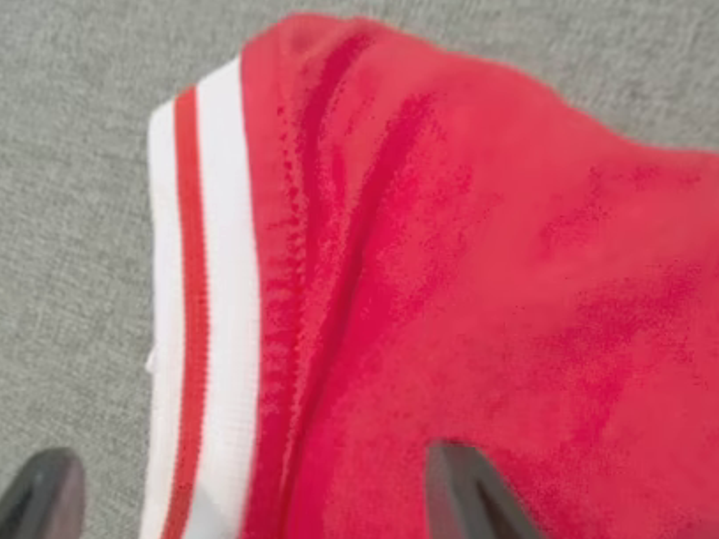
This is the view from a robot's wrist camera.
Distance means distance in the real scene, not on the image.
d(pixel 456,2, pixel 695,350): 7.8 centimetres
estimated 3D distance, pixel 573,356 to pixel 128,94: 11.2 centimetres
pixel 195,398 camera distance: 12.3 centimetres
distance camera to pixel 255,523: 12.0 centimetres
Distance (pixel 195,398, pixel 636,440): 5.8 centimetres
